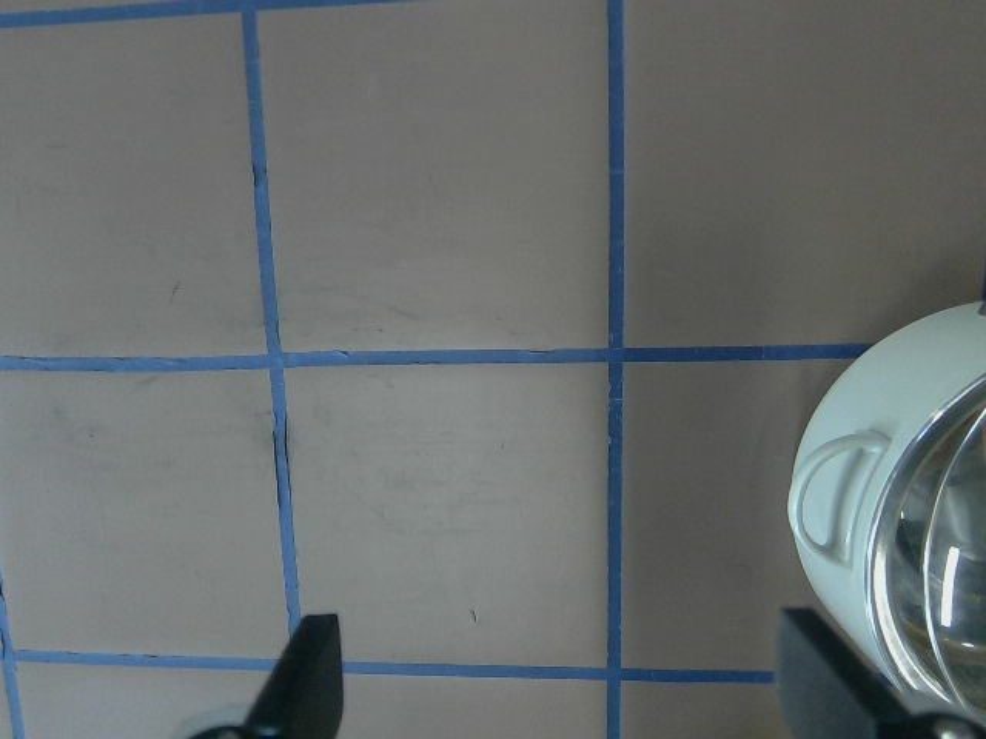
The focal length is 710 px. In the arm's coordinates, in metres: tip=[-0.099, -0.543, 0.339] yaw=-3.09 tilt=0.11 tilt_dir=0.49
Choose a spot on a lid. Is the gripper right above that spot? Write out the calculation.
Lid: pixel (932, 642)
Spot straight below the gripper: (561, 382)
Error right in the image ≈ 0.216 m
Error up in the image ≈ -0.141 m
Image right, in the arm's axes = (cos(yaw), sin(yaw)) = (cos(-3.09), sin(-3.09)) = (-0.999, -0.052)
Image up, in the arm's axes = (-sin(yaw), cos(yaw)) = (0.052, -0.999)
Move = error right · image right + error up · image up = 0.216 · (-0.999, -0.052) + (-0.141) · (0.052, -0.999) = (-0.223, 0.130) m
Goal = tip + move = (-0.099, -0.543) + (-0.223, 0.130) = (-0.322, -0.413) m
Length of the move = √((-0.223)² + 0.130²) = 0.258 m
Lined up (within 0.02 m)? 0.258 ≥ 0.02, so no
